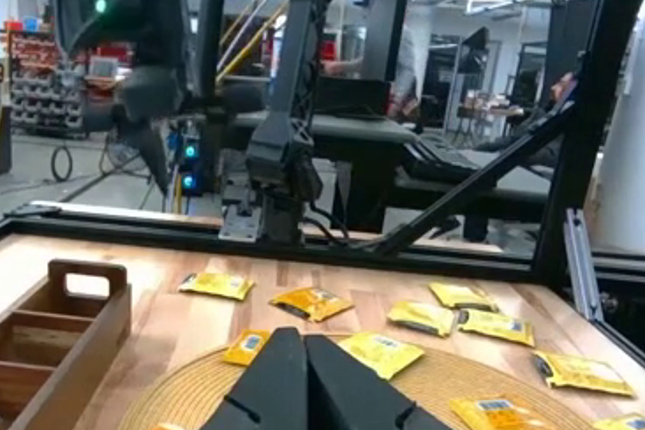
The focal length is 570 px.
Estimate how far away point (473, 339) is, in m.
0.62
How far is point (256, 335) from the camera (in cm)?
57.0
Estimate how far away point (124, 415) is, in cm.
43.7
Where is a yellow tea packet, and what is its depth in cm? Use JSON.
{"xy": [575, 372], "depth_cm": 55.6}
